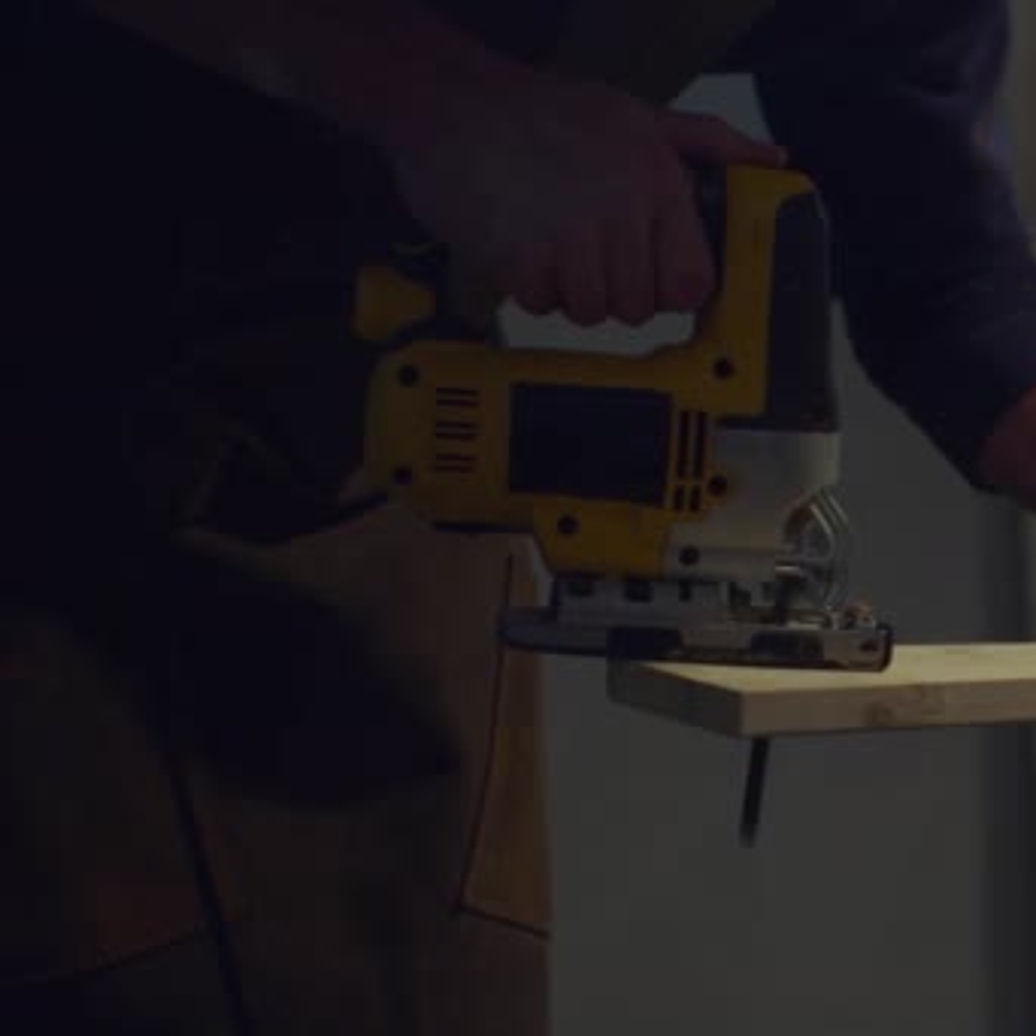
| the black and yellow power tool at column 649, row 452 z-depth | 1.53 m |
